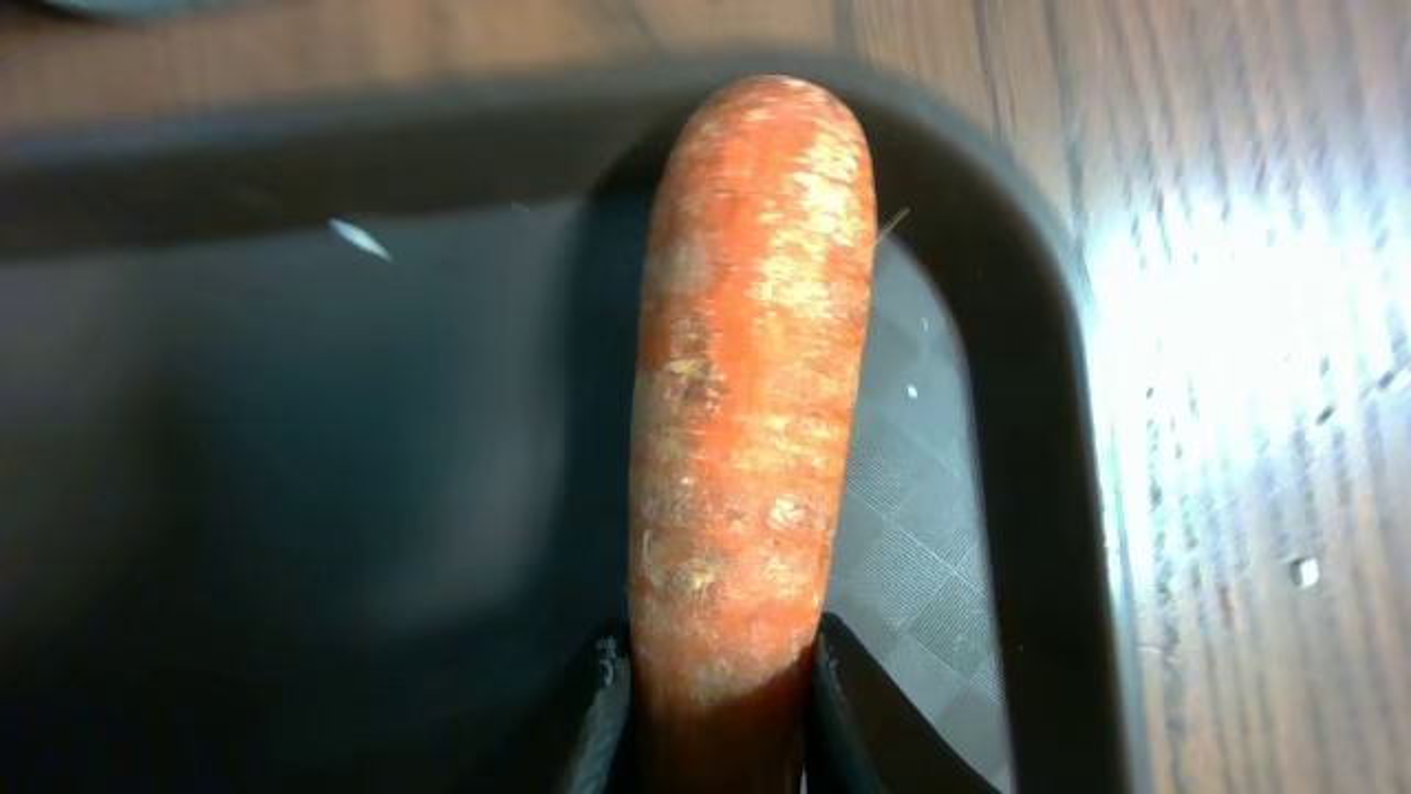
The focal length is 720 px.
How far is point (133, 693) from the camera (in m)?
0.11
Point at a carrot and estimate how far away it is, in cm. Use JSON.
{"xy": [757, 279], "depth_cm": 7.7}
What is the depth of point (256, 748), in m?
0.11
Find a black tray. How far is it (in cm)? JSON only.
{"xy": [296, 406], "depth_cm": 11.2}
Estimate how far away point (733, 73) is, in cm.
9.9
